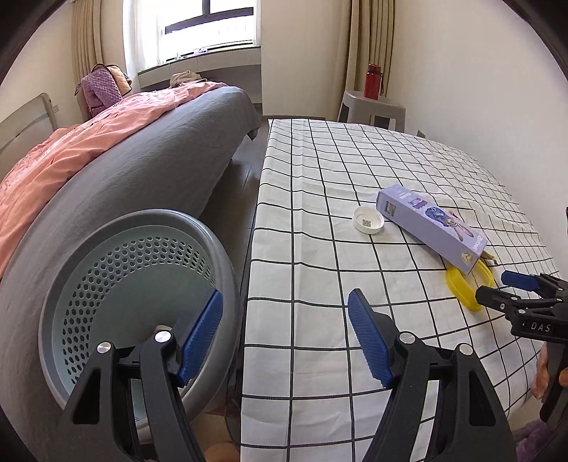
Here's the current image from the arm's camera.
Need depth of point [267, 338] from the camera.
15.0 centimetres
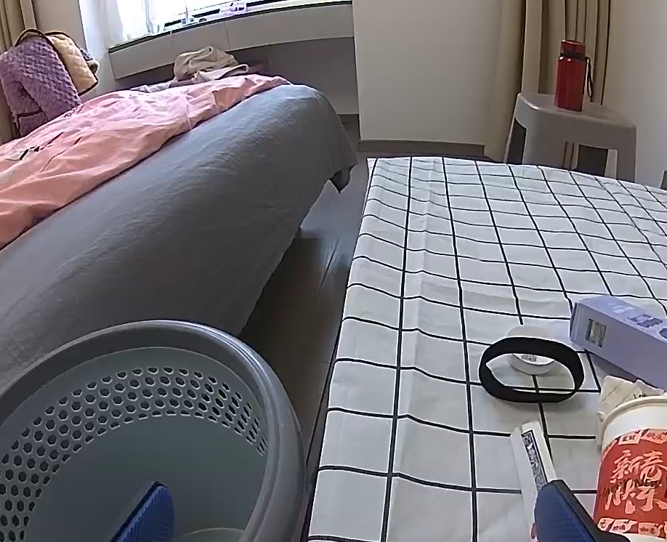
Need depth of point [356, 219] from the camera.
155.1 centimetres
